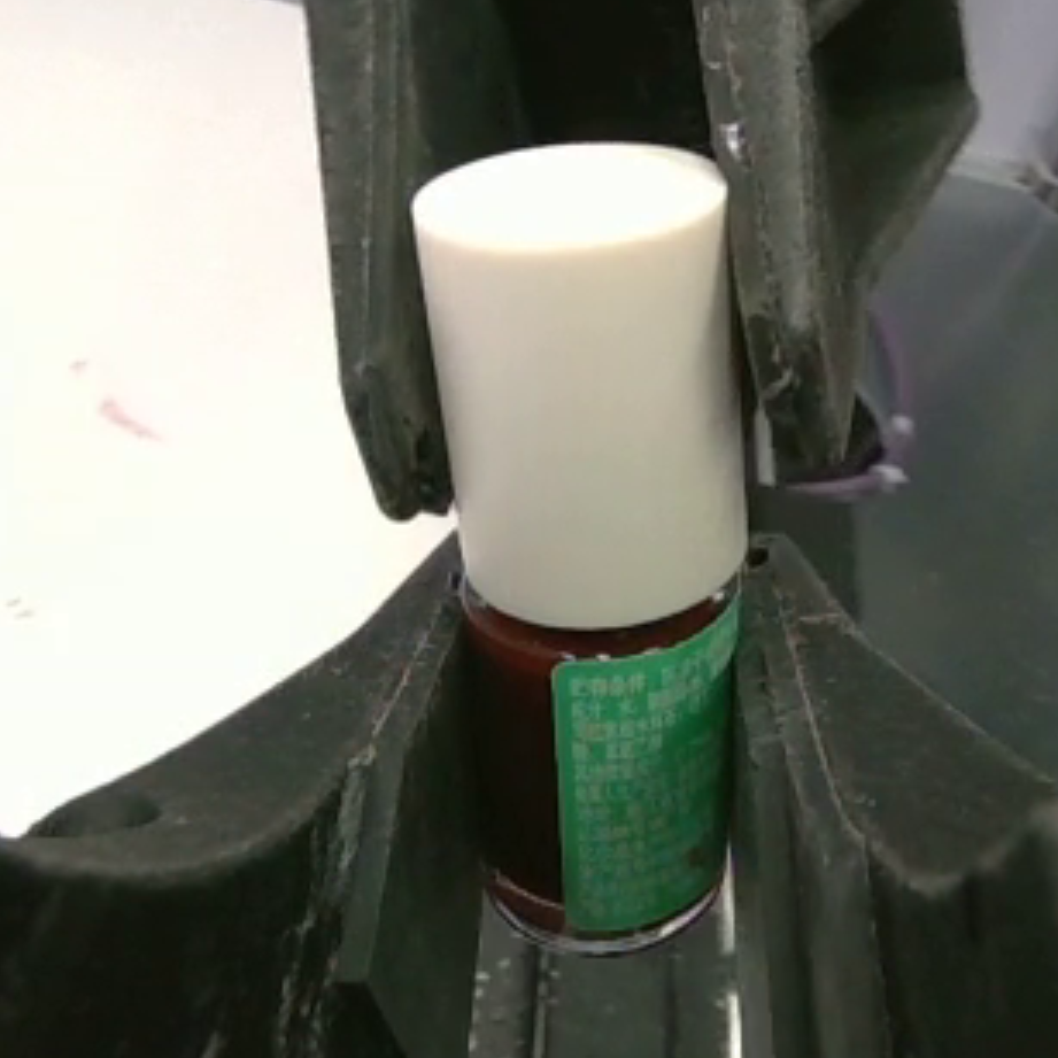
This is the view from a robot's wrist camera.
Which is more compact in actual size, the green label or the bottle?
The green label

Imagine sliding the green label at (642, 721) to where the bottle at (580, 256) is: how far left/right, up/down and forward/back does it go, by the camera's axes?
0.004m to the left, 0.036m up, 0.014m back

